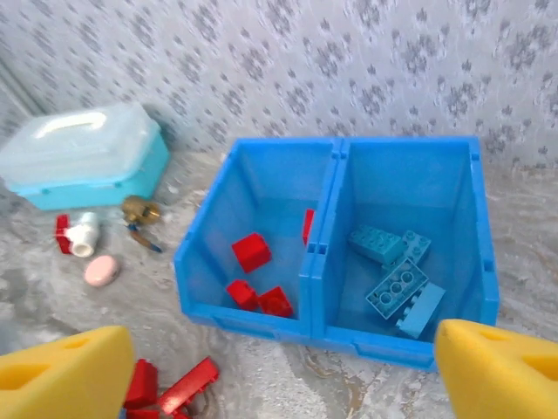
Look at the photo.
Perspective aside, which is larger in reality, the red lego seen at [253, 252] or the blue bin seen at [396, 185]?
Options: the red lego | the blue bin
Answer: the blue bin
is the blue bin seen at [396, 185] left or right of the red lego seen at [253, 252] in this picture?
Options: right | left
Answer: right
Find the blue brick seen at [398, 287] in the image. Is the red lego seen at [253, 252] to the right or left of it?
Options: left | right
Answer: left
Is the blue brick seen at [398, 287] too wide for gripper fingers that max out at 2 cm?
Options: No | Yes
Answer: Yes
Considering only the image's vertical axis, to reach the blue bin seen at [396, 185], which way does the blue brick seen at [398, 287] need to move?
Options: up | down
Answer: up
